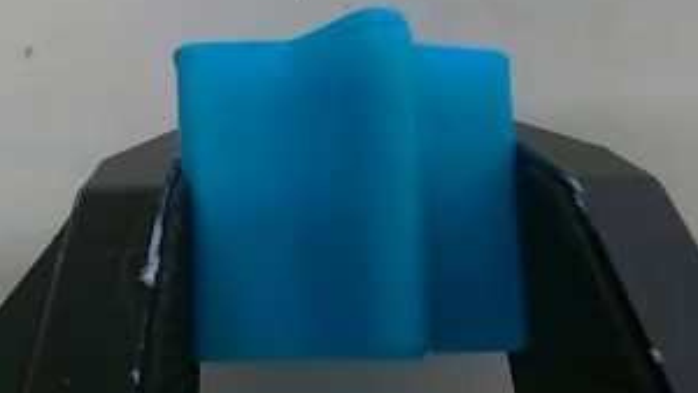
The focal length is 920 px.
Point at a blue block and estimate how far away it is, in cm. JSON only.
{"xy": [345, 159], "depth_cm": 8.0}
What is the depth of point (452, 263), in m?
0.080
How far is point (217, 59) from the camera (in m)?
0.086
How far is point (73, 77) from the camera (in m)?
0.110
